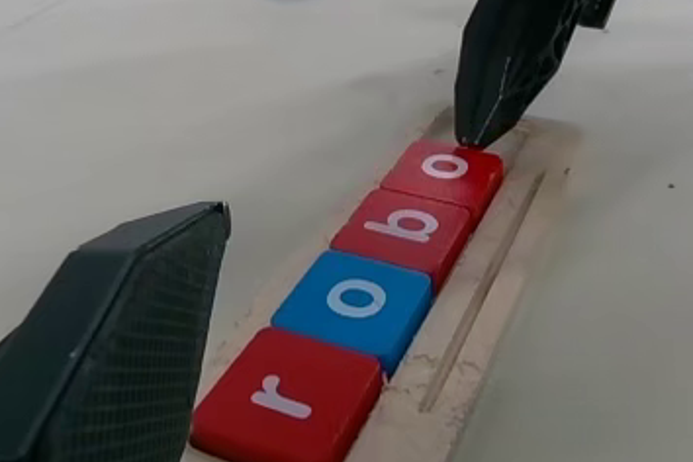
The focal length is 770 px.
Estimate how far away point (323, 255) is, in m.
0.19
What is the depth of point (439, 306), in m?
0.18
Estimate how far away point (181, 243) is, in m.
0.08
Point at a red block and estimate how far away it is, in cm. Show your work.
Pixel: (286, 412)
Edges: (221, 379), (358, 431)
Size in the image = √((358 − 221)² + (431 − 379)²) = 147 px
Actual size ≈ 2.9 cm
Depth = focal length × actual size / size in the image = 770 × 2.9 / 147 = 15.2 cm
